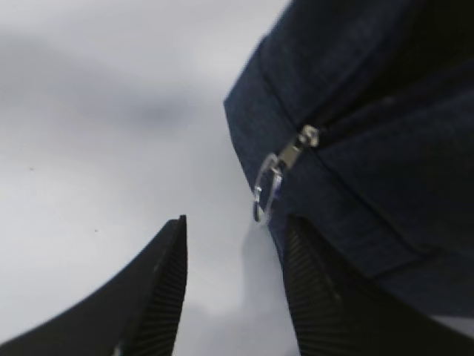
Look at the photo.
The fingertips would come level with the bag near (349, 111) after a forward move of 9 millimetres.
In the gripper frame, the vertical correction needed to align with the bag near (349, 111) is 41 millimetres up.
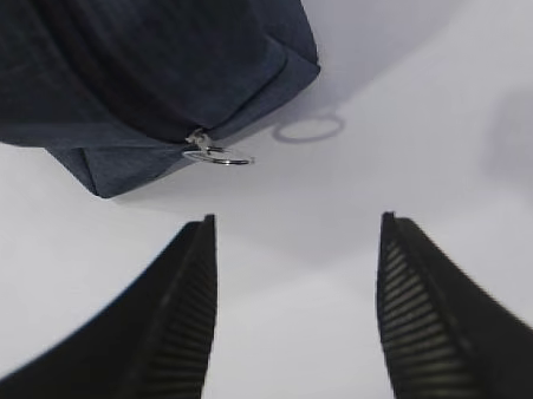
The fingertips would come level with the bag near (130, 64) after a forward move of 57 millimetres.
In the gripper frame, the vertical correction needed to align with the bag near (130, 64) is 24 millimetres up.
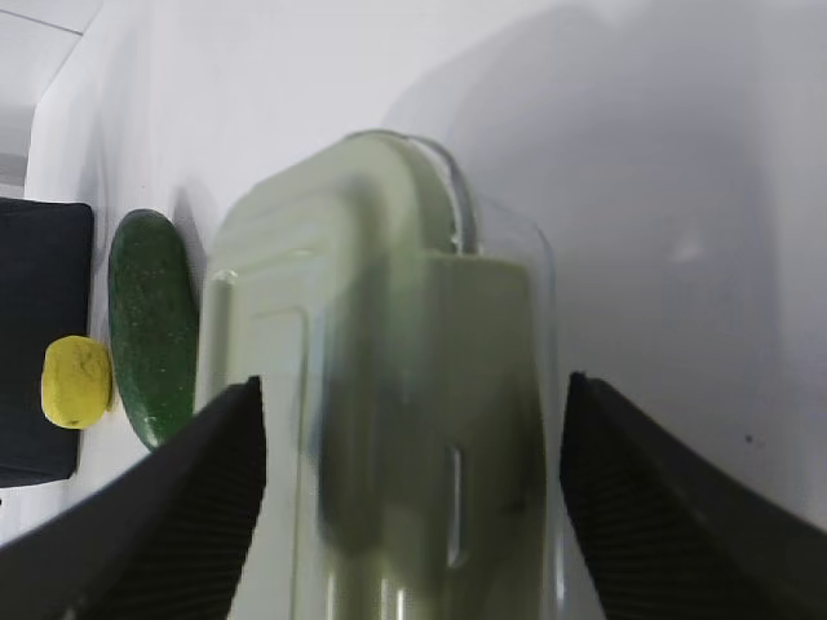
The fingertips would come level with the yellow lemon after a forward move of 279 millimetres.
